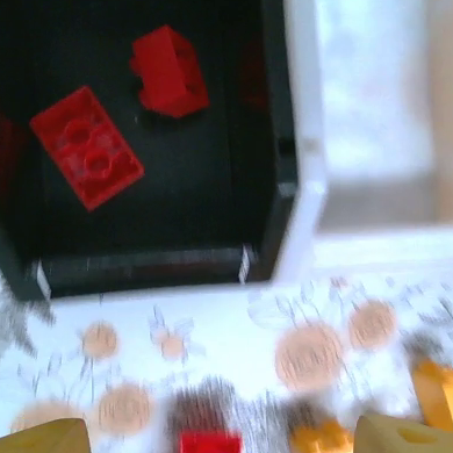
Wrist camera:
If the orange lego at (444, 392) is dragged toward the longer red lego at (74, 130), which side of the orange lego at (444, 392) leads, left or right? Left
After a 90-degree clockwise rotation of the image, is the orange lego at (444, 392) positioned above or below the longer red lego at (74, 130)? Below
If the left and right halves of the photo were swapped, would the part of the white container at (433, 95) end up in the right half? No
